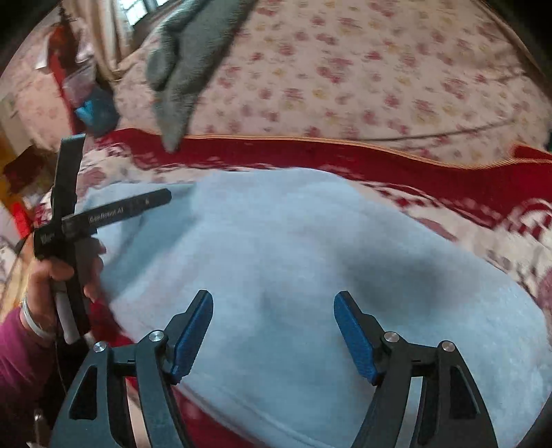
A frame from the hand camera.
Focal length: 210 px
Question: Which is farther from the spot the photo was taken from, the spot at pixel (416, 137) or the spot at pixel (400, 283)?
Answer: The spot at pixel (416, 137)

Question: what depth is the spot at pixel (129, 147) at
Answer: About 531 millimeters

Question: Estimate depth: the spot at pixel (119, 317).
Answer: About 207 millimeters

